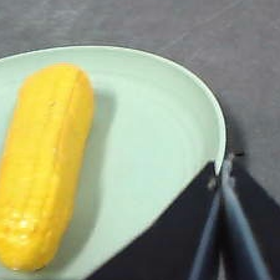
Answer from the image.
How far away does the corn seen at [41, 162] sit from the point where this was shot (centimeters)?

26.0

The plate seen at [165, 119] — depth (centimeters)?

32.9

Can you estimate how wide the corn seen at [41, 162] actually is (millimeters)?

38

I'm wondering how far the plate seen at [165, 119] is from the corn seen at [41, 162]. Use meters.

0.086

